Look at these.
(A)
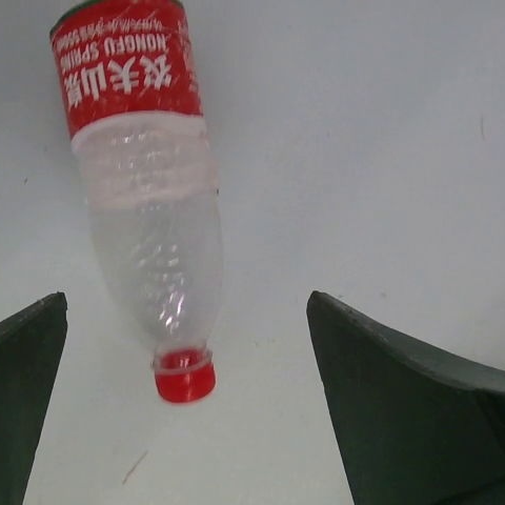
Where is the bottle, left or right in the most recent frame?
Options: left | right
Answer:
left
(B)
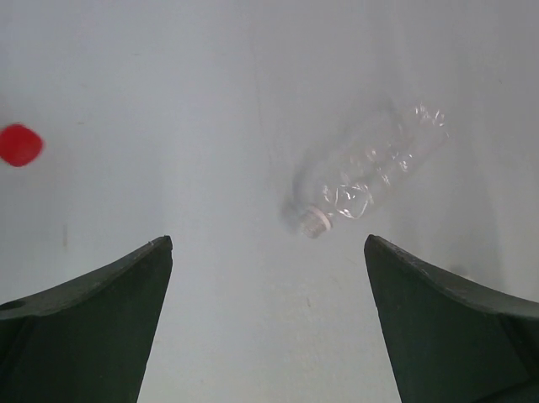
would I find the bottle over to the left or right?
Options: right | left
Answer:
right
